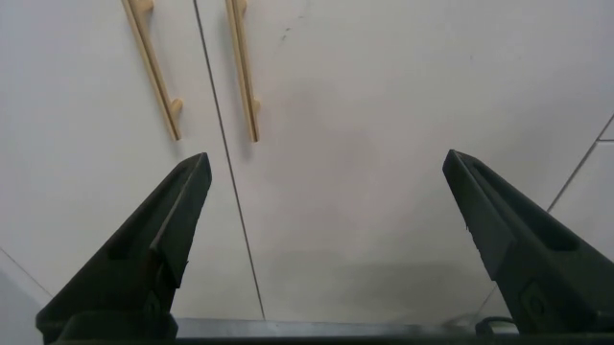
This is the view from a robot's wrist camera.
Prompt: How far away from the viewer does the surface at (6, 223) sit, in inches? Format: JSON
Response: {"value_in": 16.7}

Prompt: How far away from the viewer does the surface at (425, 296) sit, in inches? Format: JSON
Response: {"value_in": 22.0}

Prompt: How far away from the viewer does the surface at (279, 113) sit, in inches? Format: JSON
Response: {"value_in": 12.1}

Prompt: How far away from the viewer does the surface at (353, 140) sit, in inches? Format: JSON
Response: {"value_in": 12.9}

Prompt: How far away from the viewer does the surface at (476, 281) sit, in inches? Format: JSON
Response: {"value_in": 20.3}

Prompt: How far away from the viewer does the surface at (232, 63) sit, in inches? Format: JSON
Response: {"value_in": 10.7}

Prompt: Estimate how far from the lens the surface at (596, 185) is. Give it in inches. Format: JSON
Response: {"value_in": 14.5}

